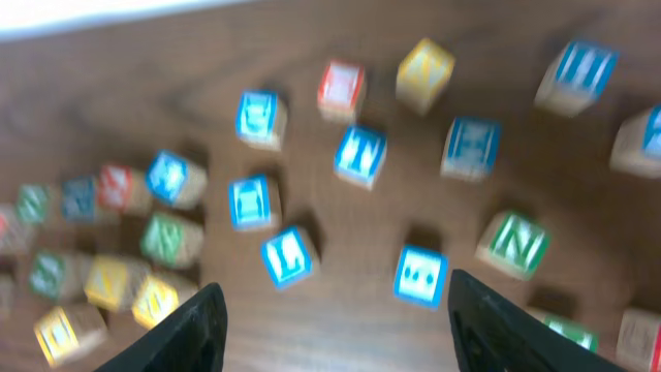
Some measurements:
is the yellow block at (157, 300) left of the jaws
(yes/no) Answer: Yes.
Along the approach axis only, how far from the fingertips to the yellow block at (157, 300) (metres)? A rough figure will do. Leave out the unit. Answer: 0.12
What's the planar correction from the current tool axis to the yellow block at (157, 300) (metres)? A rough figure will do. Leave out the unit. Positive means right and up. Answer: (-0.13, -0.11)
